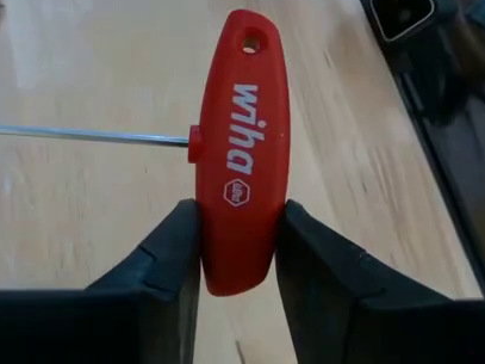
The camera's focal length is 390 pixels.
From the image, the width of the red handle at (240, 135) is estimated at 26 mm.
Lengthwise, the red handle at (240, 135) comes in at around 77 mm.
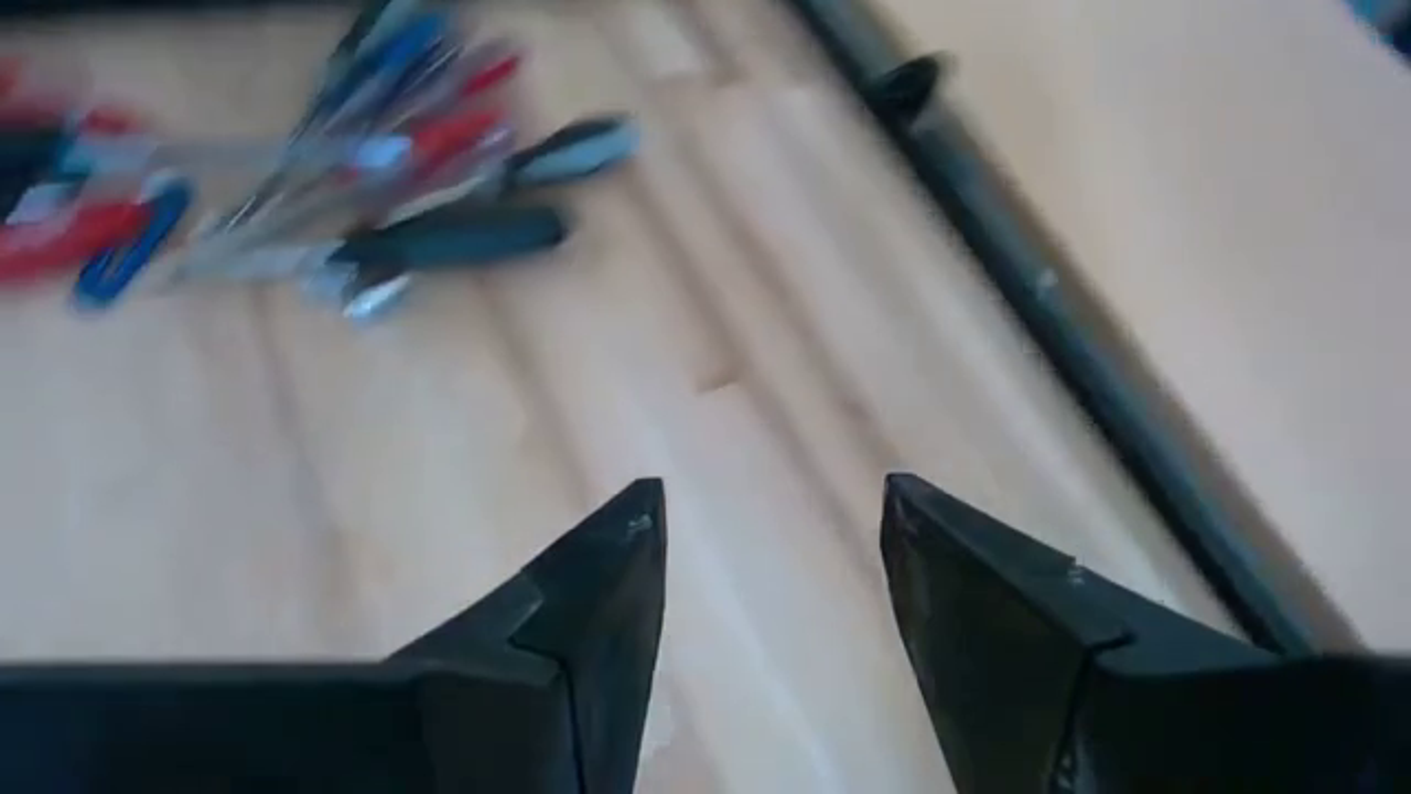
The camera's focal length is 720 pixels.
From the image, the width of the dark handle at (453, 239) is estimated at 30 mm.
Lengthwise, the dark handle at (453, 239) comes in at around 109 mm.
